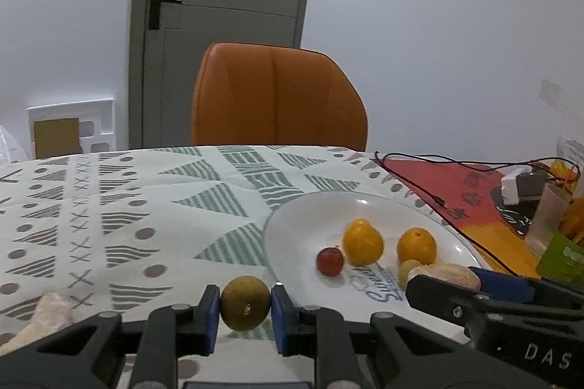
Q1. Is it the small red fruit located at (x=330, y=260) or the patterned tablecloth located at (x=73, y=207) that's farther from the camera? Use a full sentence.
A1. Between the small red fruit located at (x=330, y=260) and the patterned tablecloth located at (x=73, y=207), the one lying at greater depth is the patterned tablecloth.

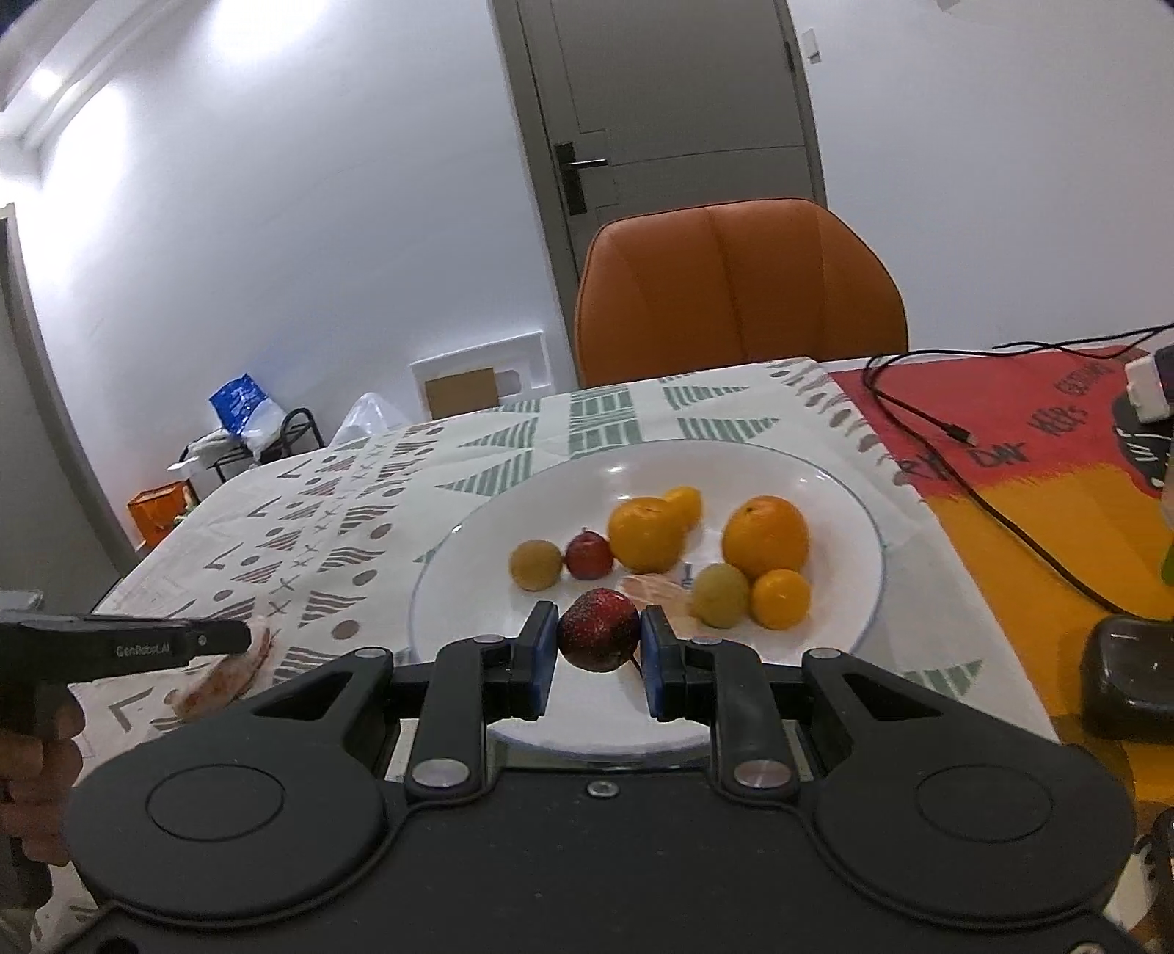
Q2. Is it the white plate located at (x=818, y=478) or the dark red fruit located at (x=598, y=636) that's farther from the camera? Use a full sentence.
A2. Between the white plate located at (x=818, y=478) and the dark red fruit located at (x=598, y=636), the one lying at greater depth is the white plate.

